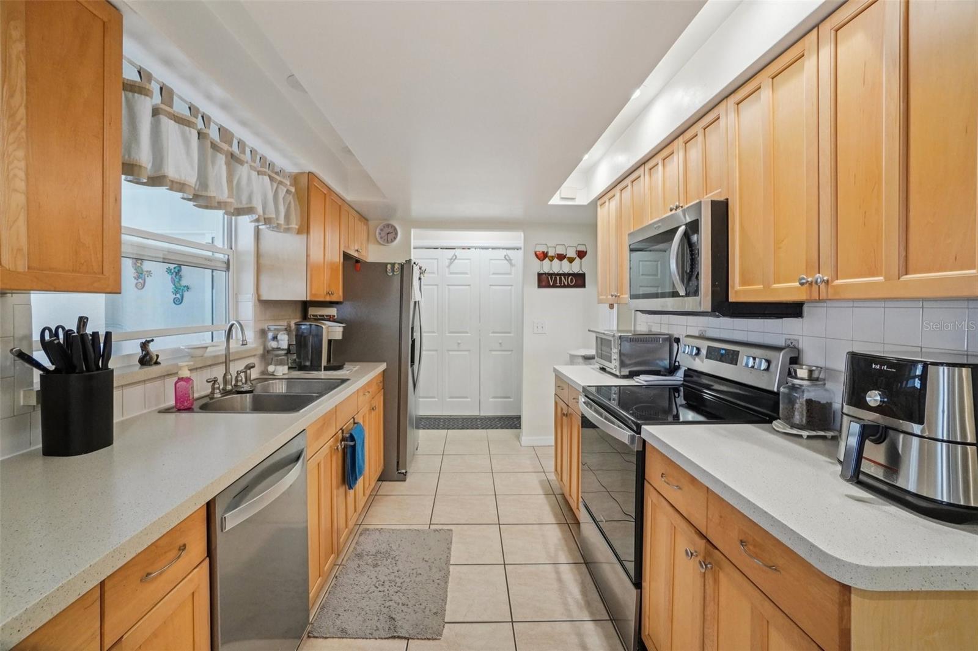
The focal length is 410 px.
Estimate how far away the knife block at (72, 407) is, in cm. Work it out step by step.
Edge pixels: (75, 373), (75, 456)
Real size ~ 24.7 cm
Size in pixels = 456 - 373 = 83 px
Depth = focal length * real size / size in pixels = 410 * 24.7 / 83 = 122.0 cm
